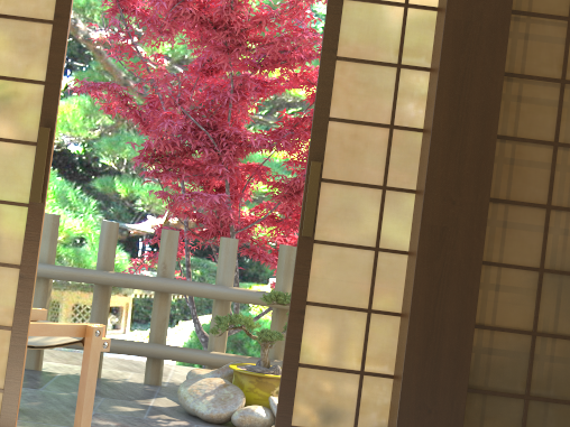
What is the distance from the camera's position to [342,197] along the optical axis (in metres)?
4.03

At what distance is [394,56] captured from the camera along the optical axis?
4.05 m

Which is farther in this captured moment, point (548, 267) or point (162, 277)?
point (162, 277)

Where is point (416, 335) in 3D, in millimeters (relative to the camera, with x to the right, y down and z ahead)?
(501, 466, 3834)

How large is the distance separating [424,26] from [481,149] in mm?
586

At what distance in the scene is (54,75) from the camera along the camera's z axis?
398 cm

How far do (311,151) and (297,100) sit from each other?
6.33m

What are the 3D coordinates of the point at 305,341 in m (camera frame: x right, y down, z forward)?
(0.08, 0.51, 4.02)

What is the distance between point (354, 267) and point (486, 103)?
2.72ft

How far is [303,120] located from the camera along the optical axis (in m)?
7.39

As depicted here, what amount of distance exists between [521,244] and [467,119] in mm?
544

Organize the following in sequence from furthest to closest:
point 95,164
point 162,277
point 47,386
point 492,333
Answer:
point 95,164 > point 162,277 > point 47,386 > point 492,333

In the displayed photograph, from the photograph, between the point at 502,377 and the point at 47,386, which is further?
the point at 47,386

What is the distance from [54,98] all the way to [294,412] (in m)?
1.59

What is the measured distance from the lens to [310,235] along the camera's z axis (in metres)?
3.97

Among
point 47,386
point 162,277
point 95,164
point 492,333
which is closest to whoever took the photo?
point 492,333

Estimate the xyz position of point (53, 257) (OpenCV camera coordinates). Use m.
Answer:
(-1.54, 0.29, 6.55)

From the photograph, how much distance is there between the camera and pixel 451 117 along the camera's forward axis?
385cm

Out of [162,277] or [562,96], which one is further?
[162,277]

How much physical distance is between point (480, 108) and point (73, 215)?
6.71 meters

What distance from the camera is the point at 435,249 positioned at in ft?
12.6

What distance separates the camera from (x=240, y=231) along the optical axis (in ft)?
23.3

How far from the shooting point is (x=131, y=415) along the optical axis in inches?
215
